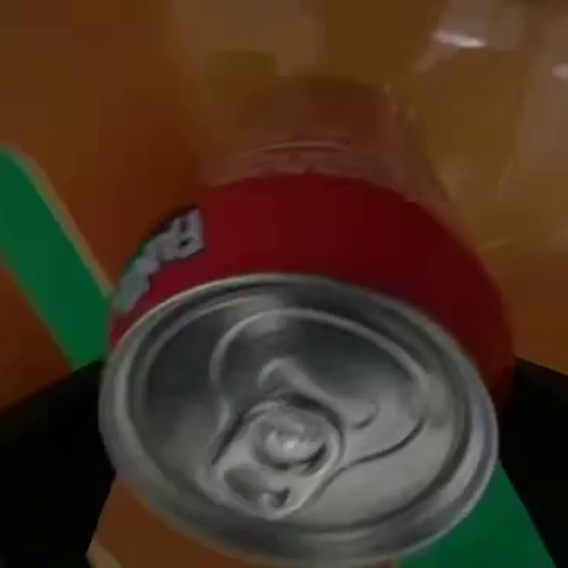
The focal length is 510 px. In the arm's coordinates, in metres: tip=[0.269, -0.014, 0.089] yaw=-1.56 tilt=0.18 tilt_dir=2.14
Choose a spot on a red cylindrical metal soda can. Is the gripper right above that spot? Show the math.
Red cylindrical metal soda can: pixel (306, 341)
Spot straight below the gripper: (300, 377)
Error right in the picture ≈ 0.001 m
Error up in the picture ≈ 0.026 m
Picture right, in the arm's axes = (cos(yaw), sin(yaw)) = (cos(-1.56), sin(-1.56)) = (0.011, -1.000)
Picture up, in the arm's axes = (-sin(yaw), cos(yaw)) = (1.000, 0.011)
Move = error right · picture right + error up · picture up = 0.001 · (0.011, -1.000) + 0.026 · (1.000, 0.011) = (0.026, -0.001) m
Target = tip + move = (0.269, -0.014) + (0.026, -0.001) = (0.295, -0.015) m
Length of the move = √(0.026² + (-0.001)²) = 0.026 m
Lined up (within 0.02 m)? 0.026 ≥ 0.02, so no
